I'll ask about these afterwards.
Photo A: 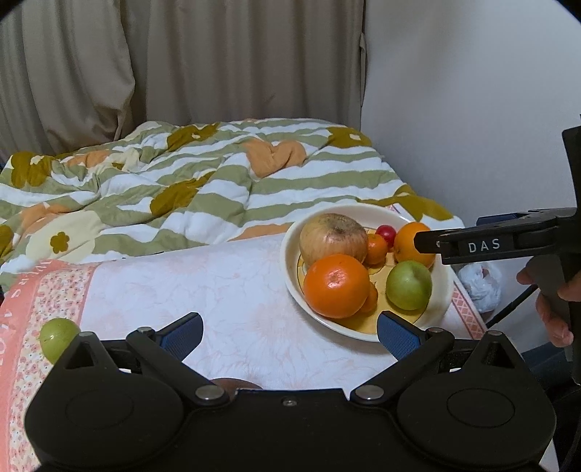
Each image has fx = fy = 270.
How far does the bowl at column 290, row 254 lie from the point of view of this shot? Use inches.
The depth of the bowl at column 290, row 254 is 11.8 inches.

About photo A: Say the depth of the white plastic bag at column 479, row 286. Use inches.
The distance from the camera to the white plastic bag at column 479, row 286 is 24.8 inches.

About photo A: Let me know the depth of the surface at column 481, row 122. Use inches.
The estimated depth of the surface at column 481, row 122 from the camera is 22.2 inches.

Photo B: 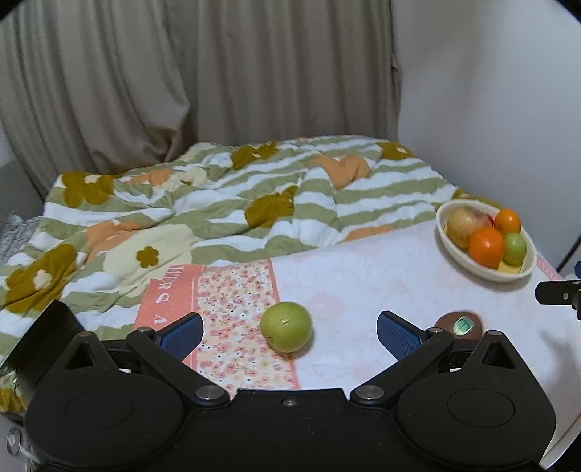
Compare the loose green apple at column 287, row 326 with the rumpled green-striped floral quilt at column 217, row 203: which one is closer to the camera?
Comparing the loose green apple at column 287, row 326 with the rumpled green-striped floral quilt at column 217, row 203, the nearer to the camera is the loose green apple.

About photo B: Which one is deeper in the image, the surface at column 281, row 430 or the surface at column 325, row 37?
From the camera's viewpoint, the farther of the surface at column 325, row 37 and the surface at column 281, row 430 is the surface at column 325, row 37.

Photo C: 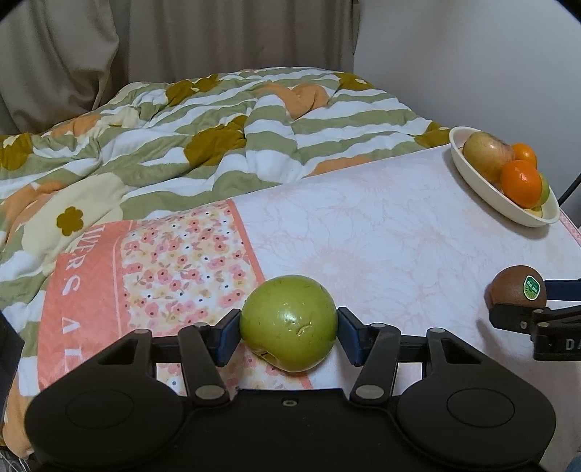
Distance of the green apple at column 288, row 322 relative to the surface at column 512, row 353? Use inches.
The green apple at column 288, row 322 lies at a distance from the surface at column 512, row 353 of about 7.8 inches.

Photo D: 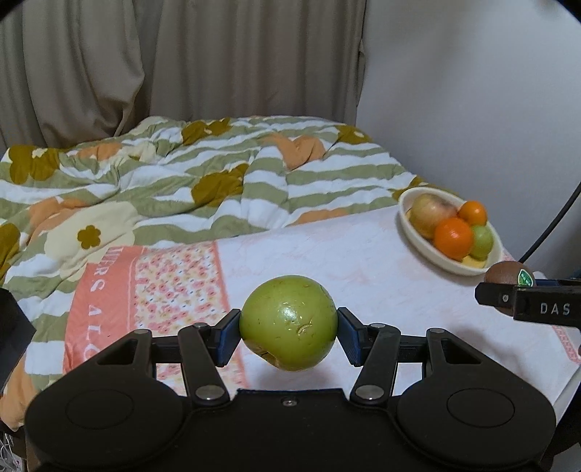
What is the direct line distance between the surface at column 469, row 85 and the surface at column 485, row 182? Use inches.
The vector from the surface at column 469, row 85 to the surface at column 485, row 182 has a length of 14.1 inches.

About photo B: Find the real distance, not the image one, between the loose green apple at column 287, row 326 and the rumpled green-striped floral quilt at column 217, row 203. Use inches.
A string stretched from the loose green apple at column 287, row 326 to the rumpled green-striped floral quilt at column 217, row 203 would measure 25.8 inches.

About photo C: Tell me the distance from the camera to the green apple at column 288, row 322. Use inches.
The green apple at column 288, row 322 lies at roughly 4.8 inches from the camera.

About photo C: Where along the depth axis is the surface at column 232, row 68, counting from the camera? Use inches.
The scene depth at the surface at column 232, row 68 is 41.2 inches.

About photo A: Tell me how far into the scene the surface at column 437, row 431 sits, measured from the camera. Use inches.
The depth of the surface at column 437, row 431 is 1.7 inches.

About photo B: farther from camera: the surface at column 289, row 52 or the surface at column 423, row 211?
Of the surface at column 289, row 52 and the surface at column 423, row 211, the one with the larger depth is the surface at column 289, row 52.

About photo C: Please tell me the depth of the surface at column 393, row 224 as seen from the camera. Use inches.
The depth of the surface at column 393, row 224 is 9.2 inches.

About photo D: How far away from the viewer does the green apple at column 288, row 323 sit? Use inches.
The picture puts the green apple at column 288, row 323 at a depth of 4.8 inches.

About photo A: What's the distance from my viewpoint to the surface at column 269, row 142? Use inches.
The surface at column 269, row 142 is at a depth of 39.0 inches.

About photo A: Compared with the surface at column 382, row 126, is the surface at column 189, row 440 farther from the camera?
no

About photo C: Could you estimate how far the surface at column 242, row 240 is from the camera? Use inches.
The camera is separated from the surface at column 242, row 240 by 8.4 inches.

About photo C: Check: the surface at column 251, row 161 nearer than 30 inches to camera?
yes

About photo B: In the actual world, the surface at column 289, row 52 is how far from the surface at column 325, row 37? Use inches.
Taking depth into account, the surface at column 289, row 52 and the surface at column 325, row 37 are 8.0 inches apart.

